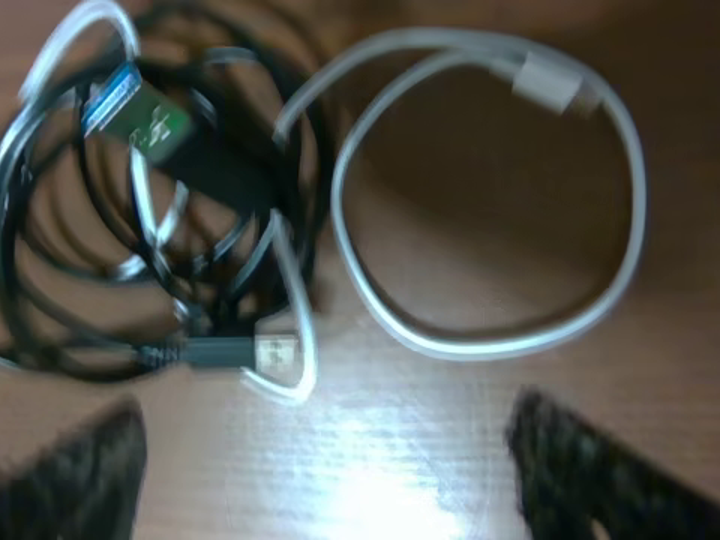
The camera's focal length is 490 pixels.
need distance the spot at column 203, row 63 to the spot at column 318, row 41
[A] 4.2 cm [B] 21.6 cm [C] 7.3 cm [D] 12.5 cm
[A] 4.2 cm
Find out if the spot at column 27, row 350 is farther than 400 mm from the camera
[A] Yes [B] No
[B] No
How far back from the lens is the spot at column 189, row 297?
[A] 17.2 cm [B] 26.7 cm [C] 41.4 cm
[A] 17.2 cm
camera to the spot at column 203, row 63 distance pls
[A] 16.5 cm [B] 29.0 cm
[A] 16.5 cm
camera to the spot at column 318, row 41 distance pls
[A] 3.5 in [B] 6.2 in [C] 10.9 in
[B] 6.2 in
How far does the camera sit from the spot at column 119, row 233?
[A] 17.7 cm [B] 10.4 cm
[A] 17.7 cm
